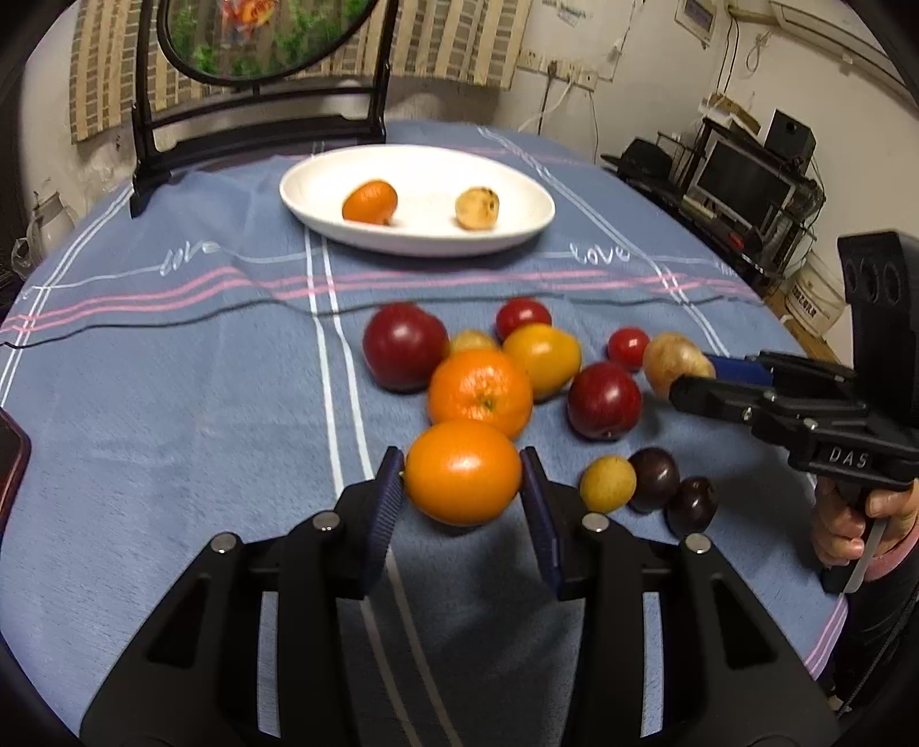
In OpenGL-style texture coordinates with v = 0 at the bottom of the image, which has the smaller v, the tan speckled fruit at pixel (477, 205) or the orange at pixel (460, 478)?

the orange

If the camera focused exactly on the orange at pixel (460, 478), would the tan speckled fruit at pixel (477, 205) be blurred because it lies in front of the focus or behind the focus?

behind the focus

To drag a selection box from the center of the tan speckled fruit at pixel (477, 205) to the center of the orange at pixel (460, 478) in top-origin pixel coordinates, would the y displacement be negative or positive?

positive

